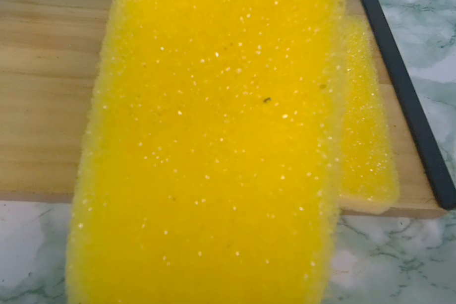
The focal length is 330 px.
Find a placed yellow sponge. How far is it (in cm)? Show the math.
Location: (205, 202)
Edge pixels: (85, 135), (337, 169)
Apparent span = sqrt((337 - 85)**2 + (169 - 135)**2) = 254 px
Real span ~ 6.6 cm
Depth = focal length * real span / apparent span = 330 * 6.6 / 254 = 8.6 cm
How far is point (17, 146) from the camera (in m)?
0.171
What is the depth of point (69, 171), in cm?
16.6
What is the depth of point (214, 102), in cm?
8.9
